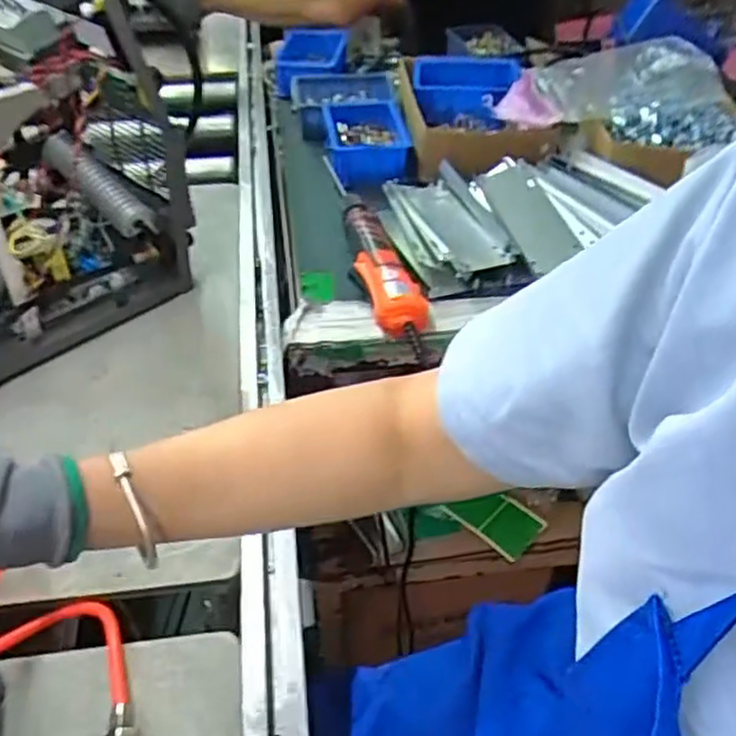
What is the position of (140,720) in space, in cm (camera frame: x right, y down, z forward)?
(-14.1, 21.8, 44.6)

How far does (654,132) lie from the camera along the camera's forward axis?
2.942ft

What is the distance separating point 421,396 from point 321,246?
1.495ft

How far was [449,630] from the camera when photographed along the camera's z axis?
1.167m

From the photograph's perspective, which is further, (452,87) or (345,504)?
(452,87)

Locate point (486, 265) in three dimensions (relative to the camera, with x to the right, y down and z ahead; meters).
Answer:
(0.121, -0.105, 0.736)

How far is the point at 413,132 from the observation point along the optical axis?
941 millimetres

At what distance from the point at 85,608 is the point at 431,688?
10.11 inches

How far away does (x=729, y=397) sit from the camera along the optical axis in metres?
0.202

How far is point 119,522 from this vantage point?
0.342 metres

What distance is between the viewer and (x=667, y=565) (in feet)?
0.759

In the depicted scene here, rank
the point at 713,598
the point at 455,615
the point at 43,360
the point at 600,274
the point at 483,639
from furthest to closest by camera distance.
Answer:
the point at 455,615 > the point at 43,360 > the point at 483,639 > the point at 600,274 > the point at 713,598

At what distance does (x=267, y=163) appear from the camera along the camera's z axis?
1.027 m

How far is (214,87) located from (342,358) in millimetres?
795

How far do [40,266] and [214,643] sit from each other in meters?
0.453

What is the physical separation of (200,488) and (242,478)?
0.022 metres

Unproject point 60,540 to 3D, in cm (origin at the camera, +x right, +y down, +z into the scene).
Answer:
(-13.5, 7.6, 31.7)

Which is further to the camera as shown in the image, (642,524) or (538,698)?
(538,698)

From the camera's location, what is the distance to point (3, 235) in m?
0.646

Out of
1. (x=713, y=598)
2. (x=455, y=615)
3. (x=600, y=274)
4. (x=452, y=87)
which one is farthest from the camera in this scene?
(x=455, y=615)

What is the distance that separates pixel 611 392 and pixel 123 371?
0.517 m

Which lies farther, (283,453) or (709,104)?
(709,104)

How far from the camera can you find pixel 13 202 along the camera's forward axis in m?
0.651
